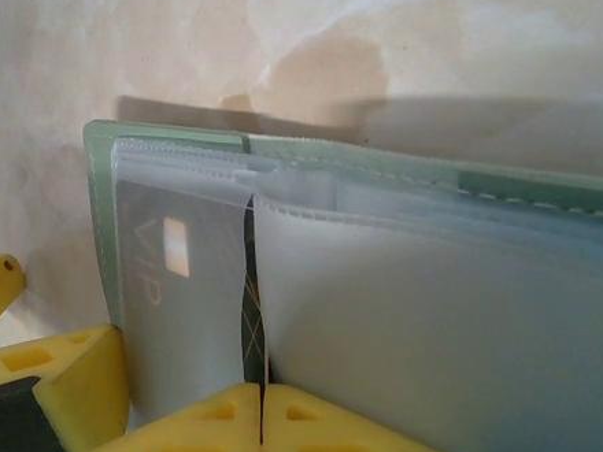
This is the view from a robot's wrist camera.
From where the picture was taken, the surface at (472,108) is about 0.07 metres away.
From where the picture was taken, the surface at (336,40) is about 0.09 metres away.
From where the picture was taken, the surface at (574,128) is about 0.06 metres away.
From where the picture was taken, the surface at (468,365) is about 0.07 metres away.
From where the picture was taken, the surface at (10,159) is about 0.21 metres away.
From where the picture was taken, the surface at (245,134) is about 0.10 metres away.
